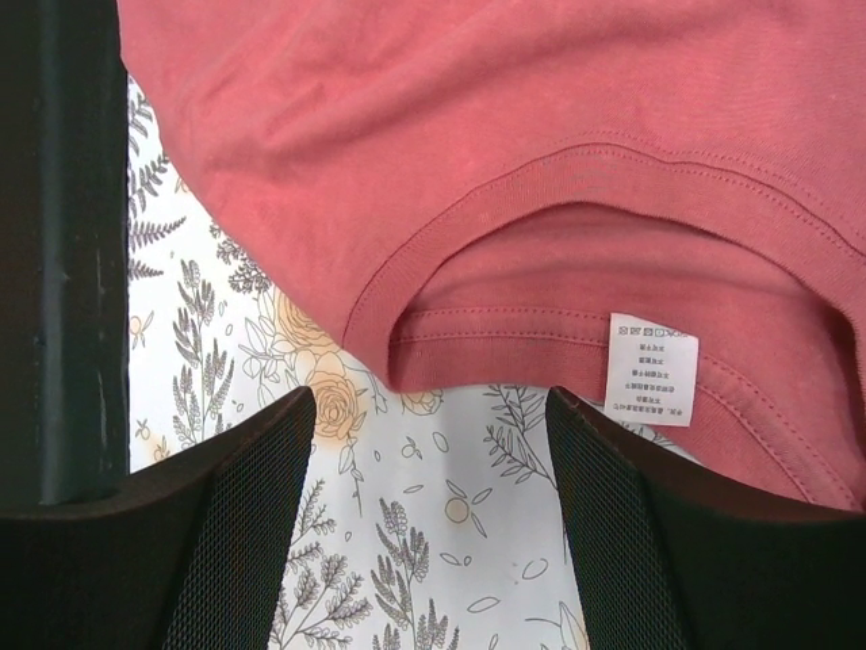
With the dusty rose t-shirt seen at (464,179) as the reference, the white label lies to the right in the picture.
The dusty rose t-shirt seen at (464,179) is the target; the vertical direction the white label needs to travel in the image is up.
